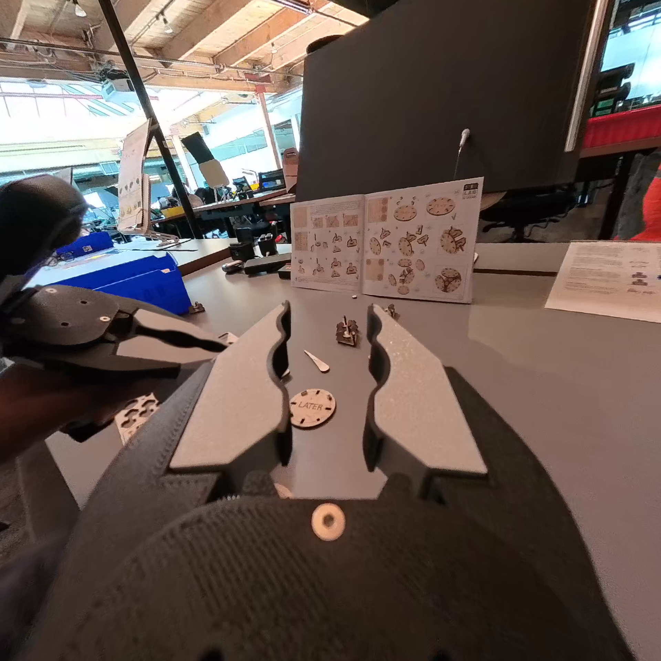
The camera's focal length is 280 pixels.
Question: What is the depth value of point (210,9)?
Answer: The depth is 4.291 m.

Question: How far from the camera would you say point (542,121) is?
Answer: It's 0.336 m away.

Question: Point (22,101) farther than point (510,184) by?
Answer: It's 3.900 m deeper.

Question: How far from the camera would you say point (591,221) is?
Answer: Depth: 2.495 m.

